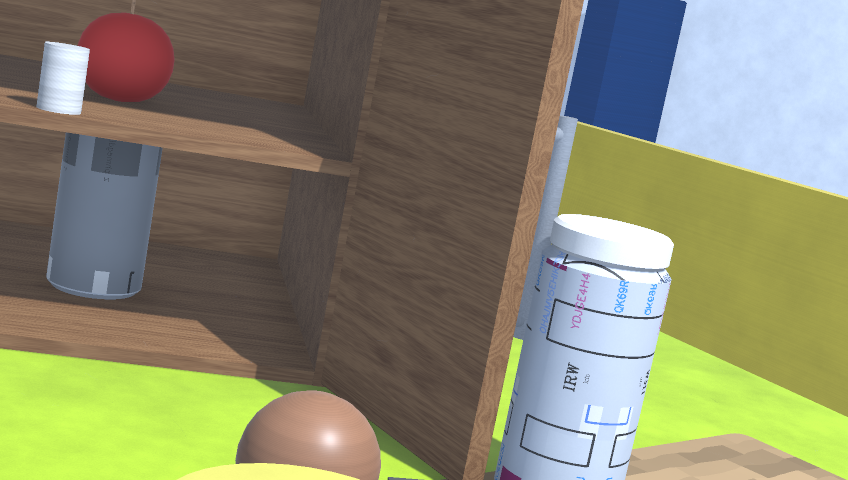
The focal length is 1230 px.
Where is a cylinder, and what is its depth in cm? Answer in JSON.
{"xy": [62, 78], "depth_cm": 72.6}
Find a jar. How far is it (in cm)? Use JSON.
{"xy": [586, 351], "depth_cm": 62.1}
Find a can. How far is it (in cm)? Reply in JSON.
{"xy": [103, 216], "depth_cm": 83.8}
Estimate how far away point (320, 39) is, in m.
1.005
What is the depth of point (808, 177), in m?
3.077
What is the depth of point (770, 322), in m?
1.079
